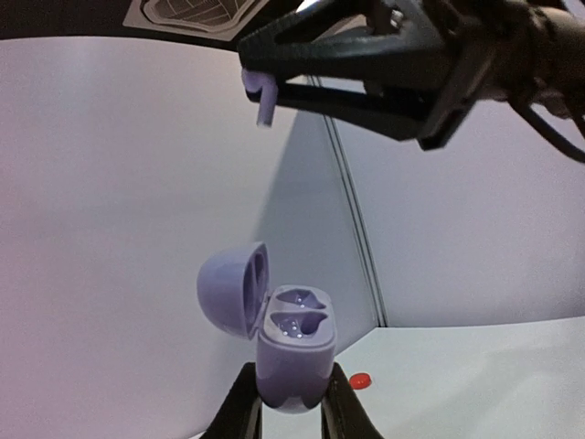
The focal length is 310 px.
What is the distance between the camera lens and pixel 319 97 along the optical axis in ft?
0.420

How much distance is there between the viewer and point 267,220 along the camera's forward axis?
0.793 meters

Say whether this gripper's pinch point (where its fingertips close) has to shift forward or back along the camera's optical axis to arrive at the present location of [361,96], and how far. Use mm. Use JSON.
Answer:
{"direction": "forward", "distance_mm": 36}

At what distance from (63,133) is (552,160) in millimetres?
1085

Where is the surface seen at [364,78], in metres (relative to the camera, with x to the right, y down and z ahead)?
(0.027, -0.051, 0.105)

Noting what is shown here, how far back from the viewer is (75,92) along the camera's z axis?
0.526 m

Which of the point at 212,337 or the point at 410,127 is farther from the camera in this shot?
the point at 212,337

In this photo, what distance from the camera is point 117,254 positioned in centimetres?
54.2

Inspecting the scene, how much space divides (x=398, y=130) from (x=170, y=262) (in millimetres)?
578

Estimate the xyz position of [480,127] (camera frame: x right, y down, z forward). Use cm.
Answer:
(49.3, -22.7, 68.3)

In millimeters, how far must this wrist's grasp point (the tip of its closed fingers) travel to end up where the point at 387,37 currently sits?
120

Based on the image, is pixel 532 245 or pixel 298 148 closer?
pixel 532 245

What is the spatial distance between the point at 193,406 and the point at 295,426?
0.222m

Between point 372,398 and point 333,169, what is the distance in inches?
27.66

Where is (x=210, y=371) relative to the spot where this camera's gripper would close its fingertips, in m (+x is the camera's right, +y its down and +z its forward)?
(-0.173, 0.289, 0.514)

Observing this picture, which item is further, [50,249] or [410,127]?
[50,249]

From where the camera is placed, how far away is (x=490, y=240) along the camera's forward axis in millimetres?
705

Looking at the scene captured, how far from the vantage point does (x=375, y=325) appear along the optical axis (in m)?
0.986

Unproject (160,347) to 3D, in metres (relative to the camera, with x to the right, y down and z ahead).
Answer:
(-0.261, 0.268, 0.553)

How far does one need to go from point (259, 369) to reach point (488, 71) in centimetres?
13.2

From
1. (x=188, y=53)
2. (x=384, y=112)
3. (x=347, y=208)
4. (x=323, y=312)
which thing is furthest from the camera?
(x=347, y=208)

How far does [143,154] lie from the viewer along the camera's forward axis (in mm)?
614

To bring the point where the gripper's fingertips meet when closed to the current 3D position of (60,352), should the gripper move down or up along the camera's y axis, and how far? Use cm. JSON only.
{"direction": "down", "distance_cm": 19.8}

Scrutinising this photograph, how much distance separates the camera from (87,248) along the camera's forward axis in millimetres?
504

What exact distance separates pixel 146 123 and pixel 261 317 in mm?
676

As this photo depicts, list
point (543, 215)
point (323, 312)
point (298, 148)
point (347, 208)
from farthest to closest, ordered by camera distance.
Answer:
point (347, 208) > point (298, 148) > point (543, 215) > point (323, 312)

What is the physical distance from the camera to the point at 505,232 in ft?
2.202
